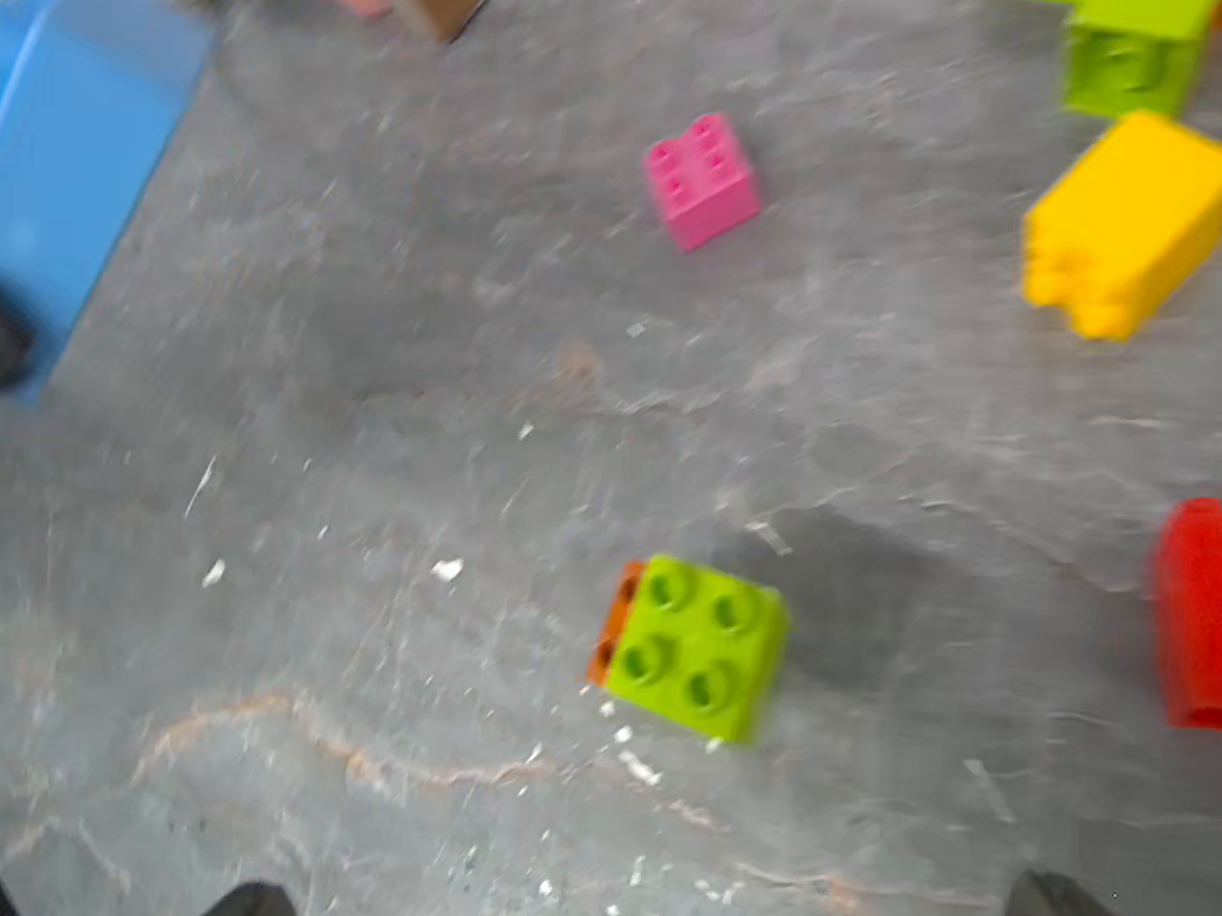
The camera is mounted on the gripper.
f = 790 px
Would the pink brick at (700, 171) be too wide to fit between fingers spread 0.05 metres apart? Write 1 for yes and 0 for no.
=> 0
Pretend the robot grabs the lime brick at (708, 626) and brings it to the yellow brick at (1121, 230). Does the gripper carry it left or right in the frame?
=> right
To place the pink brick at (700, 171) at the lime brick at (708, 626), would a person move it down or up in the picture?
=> down
